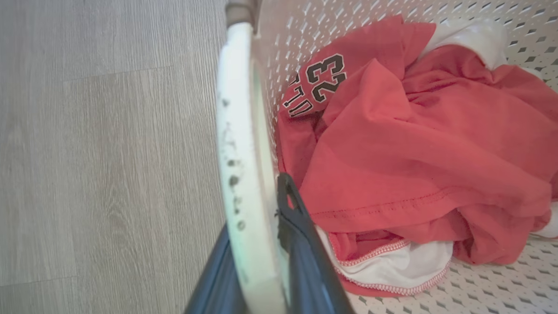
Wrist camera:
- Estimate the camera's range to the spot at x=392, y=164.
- 144 mm
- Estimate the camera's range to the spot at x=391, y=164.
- 145 mm
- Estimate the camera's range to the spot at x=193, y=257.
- 349 mm
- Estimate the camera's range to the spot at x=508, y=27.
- 183 mm
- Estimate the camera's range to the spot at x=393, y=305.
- 160 mm
